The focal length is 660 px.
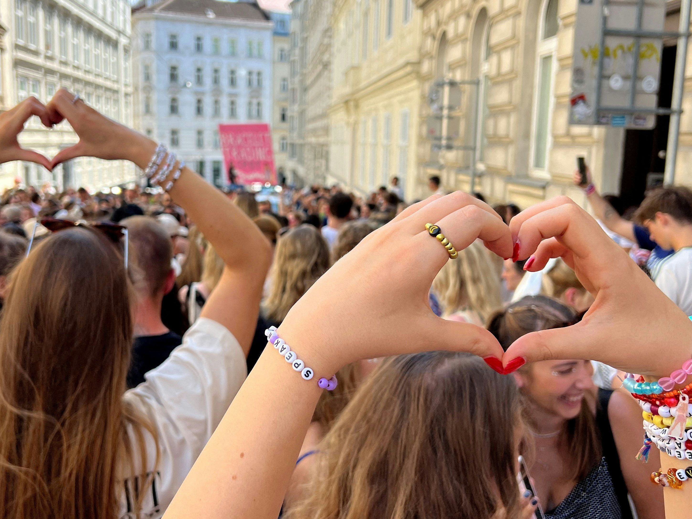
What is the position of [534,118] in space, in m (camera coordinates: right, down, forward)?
(2.47, -1.86, 8.85)

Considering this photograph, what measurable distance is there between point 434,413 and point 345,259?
74 centimetres

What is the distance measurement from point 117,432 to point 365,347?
3.23ft

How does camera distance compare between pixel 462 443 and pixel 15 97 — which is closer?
pixel 462 443

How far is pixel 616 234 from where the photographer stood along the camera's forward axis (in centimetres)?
495

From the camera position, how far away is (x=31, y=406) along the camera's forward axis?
1.50 meters

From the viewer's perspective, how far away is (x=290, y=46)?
6928 cm

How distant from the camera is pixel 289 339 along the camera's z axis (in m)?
0.80

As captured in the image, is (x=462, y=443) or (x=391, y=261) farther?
(x=462, y=443)

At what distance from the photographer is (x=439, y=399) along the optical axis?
1466 mm

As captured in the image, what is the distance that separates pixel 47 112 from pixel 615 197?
211 inches

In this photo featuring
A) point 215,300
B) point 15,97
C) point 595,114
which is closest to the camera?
point 215,300

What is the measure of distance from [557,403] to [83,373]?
4.65 ft

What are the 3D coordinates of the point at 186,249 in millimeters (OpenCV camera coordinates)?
(-1322, -84, 5397)

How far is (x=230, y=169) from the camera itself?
19.0 metres

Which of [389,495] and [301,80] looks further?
[301,80]

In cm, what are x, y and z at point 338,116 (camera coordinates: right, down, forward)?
(-41, -710, 3284)

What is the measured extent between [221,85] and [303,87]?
443 inches

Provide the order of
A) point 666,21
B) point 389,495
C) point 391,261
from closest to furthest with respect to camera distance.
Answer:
point 391,261 < point 389,495 < point 666,21

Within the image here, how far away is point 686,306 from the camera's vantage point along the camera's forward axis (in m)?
3.82

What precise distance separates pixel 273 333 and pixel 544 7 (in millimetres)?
8719

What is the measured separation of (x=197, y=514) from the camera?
794 millimetres

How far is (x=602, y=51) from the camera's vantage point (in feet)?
17.0
